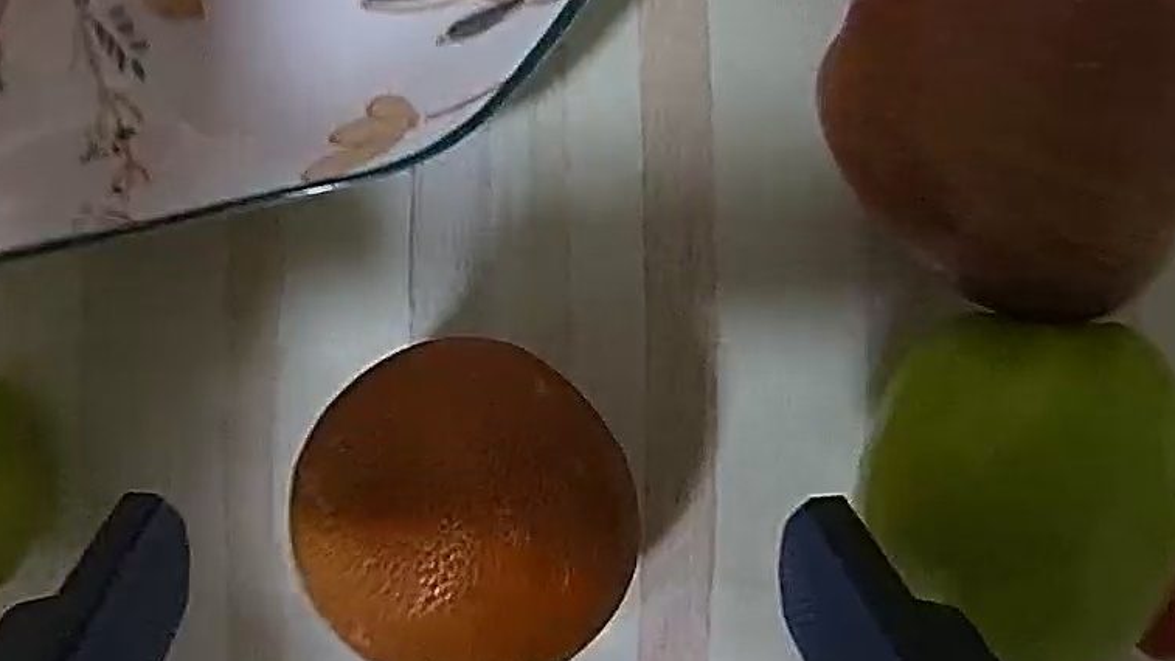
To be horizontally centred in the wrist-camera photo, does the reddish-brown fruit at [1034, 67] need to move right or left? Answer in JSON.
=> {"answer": "left"}
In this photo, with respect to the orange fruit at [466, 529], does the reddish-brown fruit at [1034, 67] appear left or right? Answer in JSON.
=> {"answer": "right"}
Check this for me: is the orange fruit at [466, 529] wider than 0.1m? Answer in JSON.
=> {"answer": false}
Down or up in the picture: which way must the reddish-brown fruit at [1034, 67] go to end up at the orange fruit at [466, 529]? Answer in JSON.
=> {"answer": "down"}
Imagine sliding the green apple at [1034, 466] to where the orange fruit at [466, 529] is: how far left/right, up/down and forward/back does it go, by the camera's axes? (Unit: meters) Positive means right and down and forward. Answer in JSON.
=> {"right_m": -0.07, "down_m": 0.01, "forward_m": 0.02}
